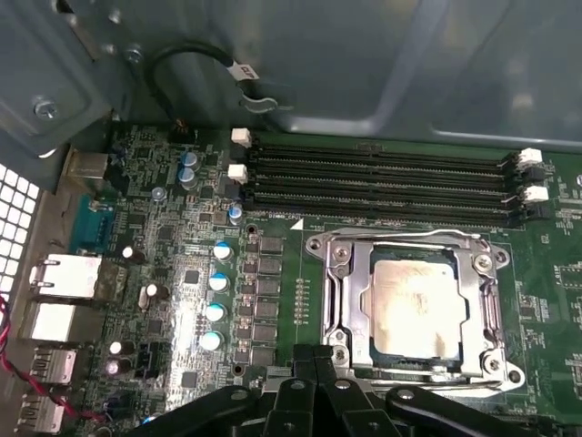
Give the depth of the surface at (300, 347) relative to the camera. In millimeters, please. 148 mm.
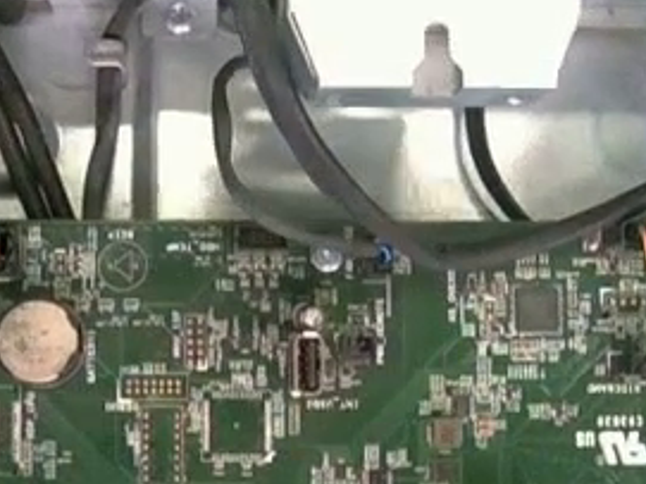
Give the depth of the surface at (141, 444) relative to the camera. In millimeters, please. 225 mm.
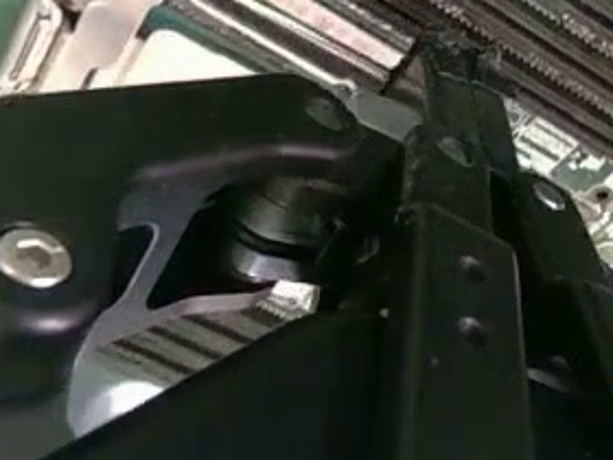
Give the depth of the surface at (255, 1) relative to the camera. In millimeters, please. 161 mm.
